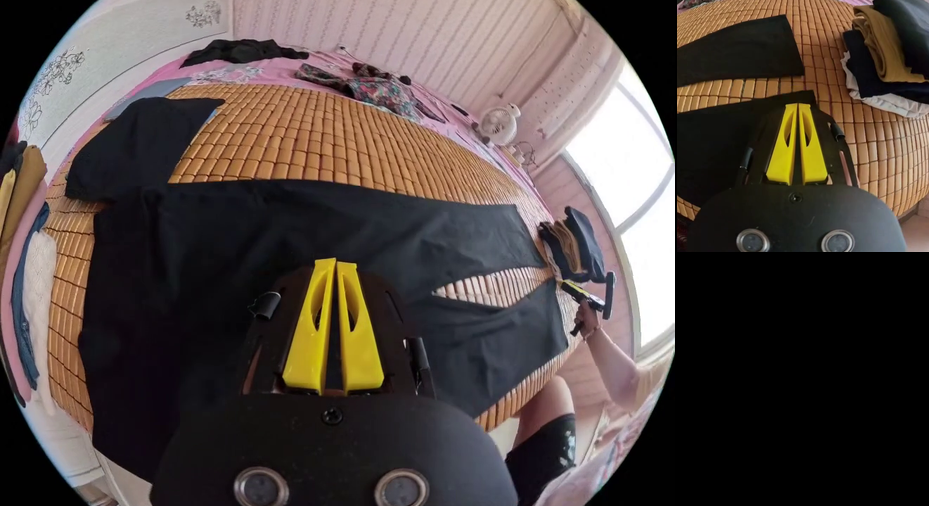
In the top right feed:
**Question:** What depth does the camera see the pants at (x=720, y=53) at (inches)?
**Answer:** 8 inches

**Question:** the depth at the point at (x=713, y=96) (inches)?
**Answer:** 7 inches

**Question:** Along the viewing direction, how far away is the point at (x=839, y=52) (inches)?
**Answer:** 9 inches

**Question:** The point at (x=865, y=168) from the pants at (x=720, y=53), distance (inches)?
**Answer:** 15 inches

